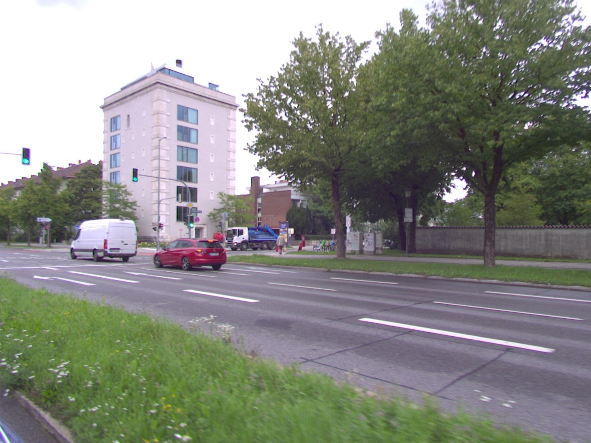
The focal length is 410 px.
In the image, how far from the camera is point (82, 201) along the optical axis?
77.7 metres

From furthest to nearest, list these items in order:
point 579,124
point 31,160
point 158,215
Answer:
point 158,215 > point 31,160 > point 579,124

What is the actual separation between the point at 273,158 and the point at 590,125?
13606 mm

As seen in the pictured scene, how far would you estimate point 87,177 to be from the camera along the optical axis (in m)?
75.8

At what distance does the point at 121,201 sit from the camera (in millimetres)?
55130

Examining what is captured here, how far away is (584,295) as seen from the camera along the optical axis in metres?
10.9

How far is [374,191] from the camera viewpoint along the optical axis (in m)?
35.0

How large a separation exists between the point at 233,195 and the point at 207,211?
554 centimetres

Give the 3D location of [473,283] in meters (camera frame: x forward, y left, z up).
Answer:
(13.98, -6.27, -2.14)

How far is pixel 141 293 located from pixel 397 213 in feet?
104

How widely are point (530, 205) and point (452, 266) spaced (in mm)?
14657

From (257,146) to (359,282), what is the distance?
11.6 m

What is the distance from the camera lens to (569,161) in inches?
1857

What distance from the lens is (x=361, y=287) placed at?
12.7m

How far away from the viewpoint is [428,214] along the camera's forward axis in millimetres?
39929

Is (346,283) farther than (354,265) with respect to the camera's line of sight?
No

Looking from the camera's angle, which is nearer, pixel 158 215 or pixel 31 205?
pixel 158 215

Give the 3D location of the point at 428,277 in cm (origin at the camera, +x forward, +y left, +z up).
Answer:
(1584, -526, -214)

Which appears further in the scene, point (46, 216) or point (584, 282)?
point (46, 216)

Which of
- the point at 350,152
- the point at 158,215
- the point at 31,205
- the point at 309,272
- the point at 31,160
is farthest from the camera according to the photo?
the point at 31,205

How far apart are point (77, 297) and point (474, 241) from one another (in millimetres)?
25126

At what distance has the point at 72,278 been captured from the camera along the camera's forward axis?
15311mm

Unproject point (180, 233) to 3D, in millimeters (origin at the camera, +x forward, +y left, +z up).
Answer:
(59460, 16211, -1652)
